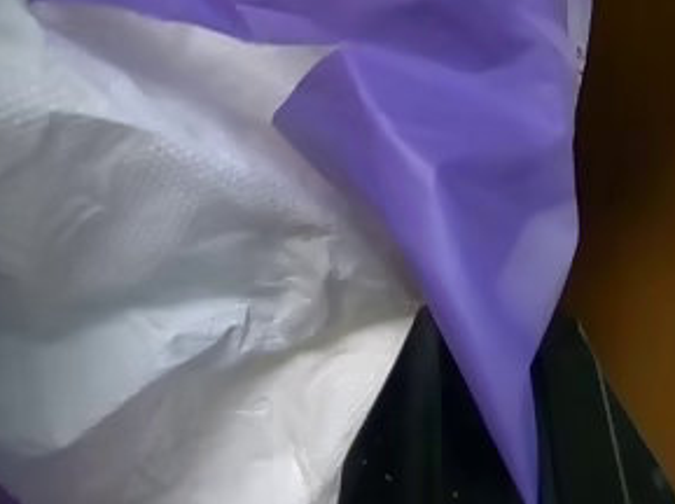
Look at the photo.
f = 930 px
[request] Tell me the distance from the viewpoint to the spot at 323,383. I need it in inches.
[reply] 4.1 in
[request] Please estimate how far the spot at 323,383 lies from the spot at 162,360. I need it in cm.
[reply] 1.9 cm
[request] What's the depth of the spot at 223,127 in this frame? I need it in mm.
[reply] 100 mm
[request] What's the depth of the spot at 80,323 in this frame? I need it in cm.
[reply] 11.0 cm
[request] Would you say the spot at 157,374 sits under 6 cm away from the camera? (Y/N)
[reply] N
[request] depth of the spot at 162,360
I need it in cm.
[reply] 10.8 cm
